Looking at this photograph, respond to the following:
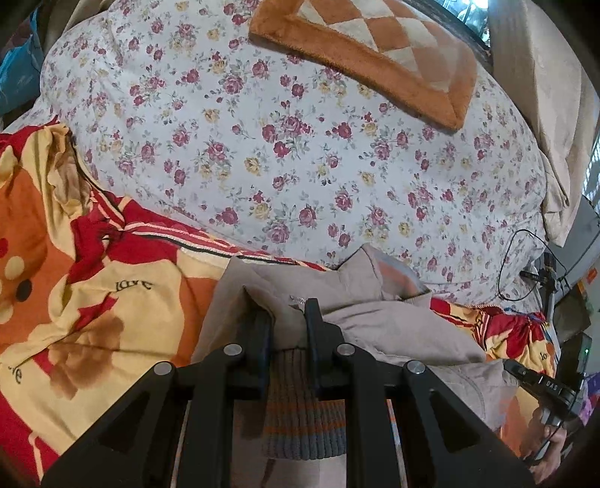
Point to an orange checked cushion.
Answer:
(374, 48)

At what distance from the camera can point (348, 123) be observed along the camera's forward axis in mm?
309

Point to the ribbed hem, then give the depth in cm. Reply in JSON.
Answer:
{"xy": [303, 421], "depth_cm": 7.9}

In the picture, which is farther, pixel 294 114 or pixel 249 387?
pixel 294 114

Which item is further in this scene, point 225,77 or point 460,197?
point 460,197

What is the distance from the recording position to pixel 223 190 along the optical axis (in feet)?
1.004

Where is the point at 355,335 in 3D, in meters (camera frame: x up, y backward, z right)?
(-0.102, -0.246, 0.076)

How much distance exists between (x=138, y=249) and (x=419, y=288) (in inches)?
17.21

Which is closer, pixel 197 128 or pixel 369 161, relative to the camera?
pixel 197 128

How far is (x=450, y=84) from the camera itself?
0.839ft

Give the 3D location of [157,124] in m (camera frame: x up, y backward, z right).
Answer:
(0.181, -0.272, -0.198)

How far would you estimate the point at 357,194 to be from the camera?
13.02 inches

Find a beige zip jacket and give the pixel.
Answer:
[374,322]

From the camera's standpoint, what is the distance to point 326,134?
309 mm

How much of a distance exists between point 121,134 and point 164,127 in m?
0.077

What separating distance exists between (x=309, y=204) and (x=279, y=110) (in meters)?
0.145

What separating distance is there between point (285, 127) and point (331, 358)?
0.307m

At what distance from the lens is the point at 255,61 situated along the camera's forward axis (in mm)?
262

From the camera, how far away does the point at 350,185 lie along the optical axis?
1.076 feet

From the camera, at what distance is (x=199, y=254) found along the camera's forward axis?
0.995ft

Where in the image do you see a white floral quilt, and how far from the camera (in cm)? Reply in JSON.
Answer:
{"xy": [281, 151], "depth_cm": 30.6}
